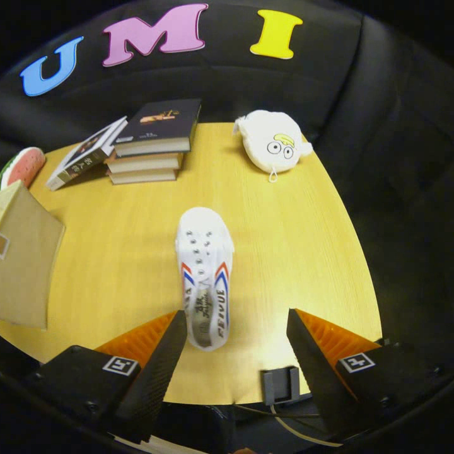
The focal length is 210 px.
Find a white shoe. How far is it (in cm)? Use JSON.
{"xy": [203, 243], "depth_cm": 30.5}
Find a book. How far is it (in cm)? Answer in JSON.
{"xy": [158, 133], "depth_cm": 34.3}
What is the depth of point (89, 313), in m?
0.266
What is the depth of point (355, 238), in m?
0.388
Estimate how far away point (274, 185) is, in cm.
44.8
